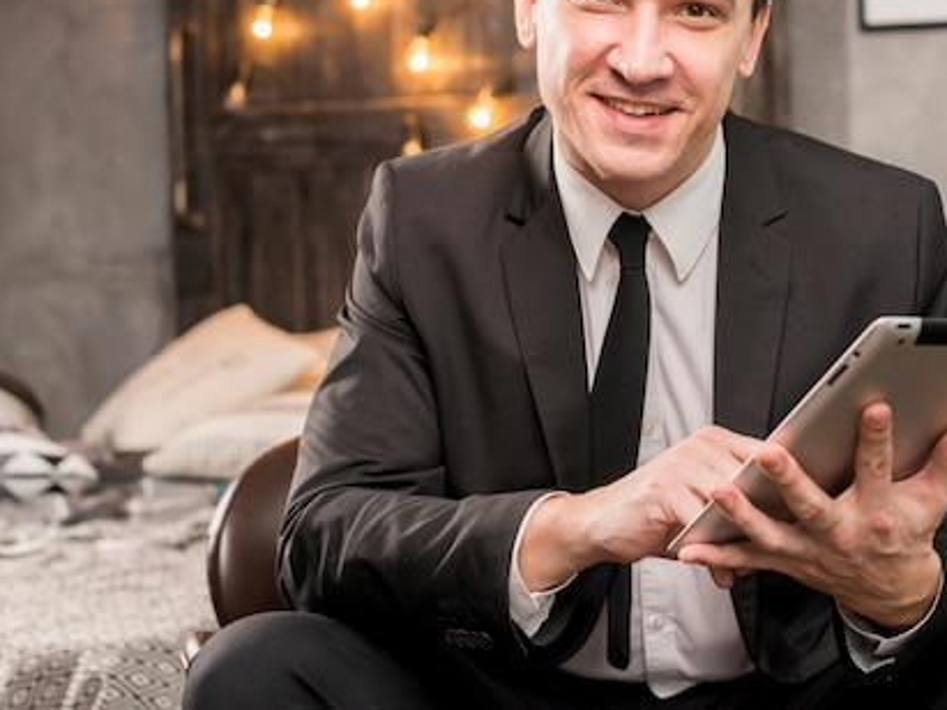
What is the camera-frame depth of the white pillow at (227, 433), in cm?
331.4
